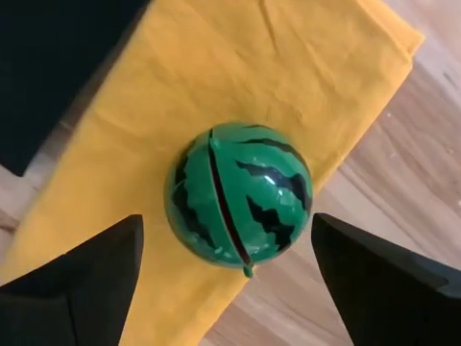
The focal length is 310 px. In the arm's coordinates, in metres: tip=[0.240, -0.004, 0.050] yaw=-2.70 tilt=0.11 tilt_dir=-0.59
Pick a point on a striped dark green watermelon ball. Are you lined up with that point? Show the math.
Striped dark green watermelon ball: pixel (239, 193)
Where the gripper would land: (232, 223)
Gap right in the image ≈ 0.002 m
Gap up in the image ≈ 0.010 m
Image right, in the arm's axes = (cos(yaw), sin(yaw)) = (cos(-2.70), sin(-2.70)) = (-0.904, -0.427)
Image up, in the arm's axes = (-sin(yaw), cos(yaw)) = (0.427, -0.904)
Move = gap right × image right + gap up × image up = 0.002 × (-0.904, -0.427) + 0.010 × (0.427, -0.904) = (0.002, -0.010) m
New position = tip + move = (0.240, -0.004) + (0.002, -0.010) = (0.242, -0.014) m
Distance to move = √(0.002² + (-0.010)²) = 0.010 m
Lined up (within 0.02 m)? 0.010 < 0.02, so yes
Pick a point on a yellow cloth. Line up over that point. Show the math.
Yellow cloth: pixel (295, 65)
Where the gripper would land: (232, 223)
Gap right in the image ≈ 0.030 m
Gap up in the image ≈ 0.057 m
Image right, in the arm's axes = (cos(yaw), sin(yaw)) = (cos(-2.70), sin(-2.70)) = (-0.904, -0.427)
Image up, in the arm's axes = (-sin(yaw), cos(yaw)) = (0.427, -0.904)
Move = gap right × image right + gap up × image up = 0.030 × (-0.904, -0.427) + 0.057 × (0.427, -0.904) = (-0.003, -0.064) m
New position = tip + move = (0.240, -0.004) + (-0.003, -0.064) = (0.237, -0.068) m
Distance to move = √((-0.003)² + (-0.064)²) = 0.064 m
Lined up already (within 0.02 m)? 0.064 ≥ 0.02, so no
